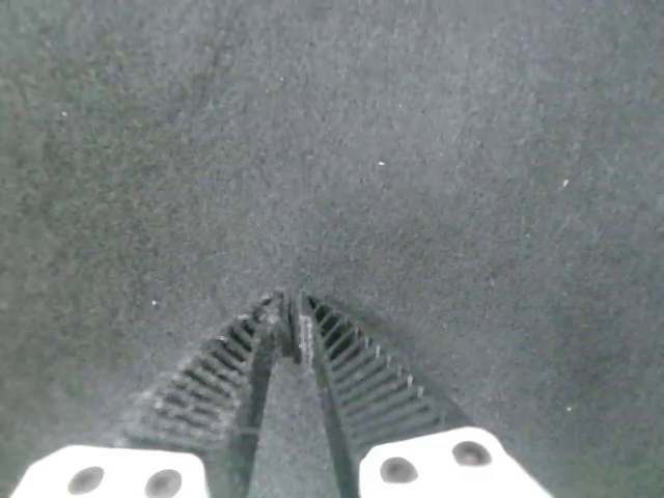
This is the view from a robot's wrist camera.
Pixel (x=497, y=225): less than 22 cm from camera?
yes
Camera-to-pixel (x=531, y=35) range, in centimetres?
Somewhere near 11.7 cm.
Need depth of pixel (x=39, y=286) from the camera. Answer in centimetres.
Looks like 12.6 cm.
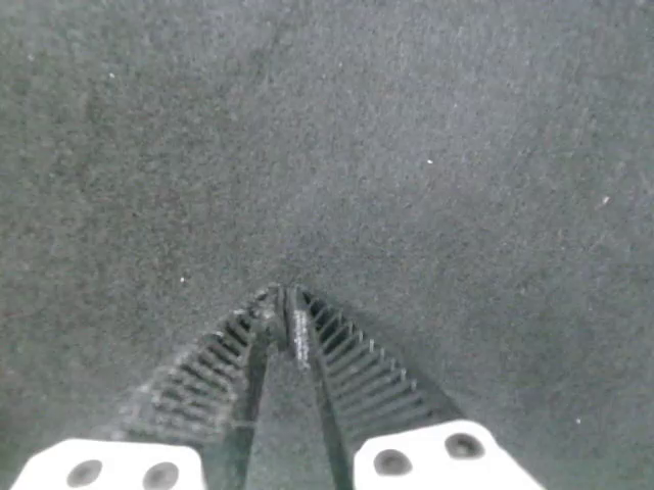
Pixel (x=218, y=177): less than 26 cm from camera?
yes
Camera-to-pixel (x=144, y=136) range, in centimetres?
Somewhere near 11.4 cm.
Need depth of pixel (x=266, y=126) from the camera. Answer in centimetres.
Looks like 11.5 cm.
